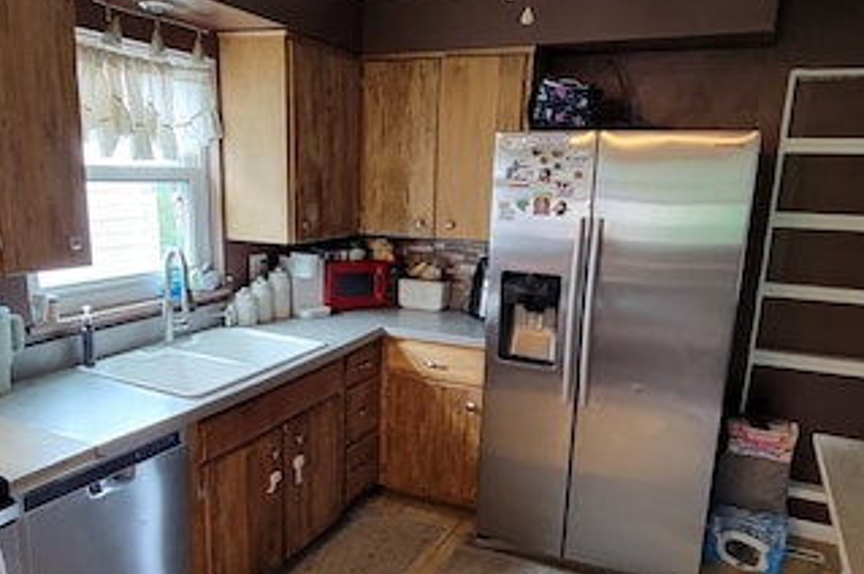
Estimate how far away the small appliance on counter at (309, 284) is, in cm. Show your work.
Edges: (301, 251), (310, 317)
True size ~ 32.3 cm
Size in the image = sqrt((310 - 301)**2 + (317 - 251)**2) = 67 px
Focal length ~ 690 px
Depth = focal length * true size / size in the image = 690 * 32.3 / 67 = 332.6 cm
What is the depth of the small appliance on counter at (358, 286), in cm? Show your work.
Edges: (323, 285), (392, 286)
True size ~ 34.8 cm
Size in the image = sqrt((392 - 323)**2 + (286 - 285)**2) = 69 px
Depth = focal length * true size / size in the image = 690 * 34.8 / 69 = 348.0 cm
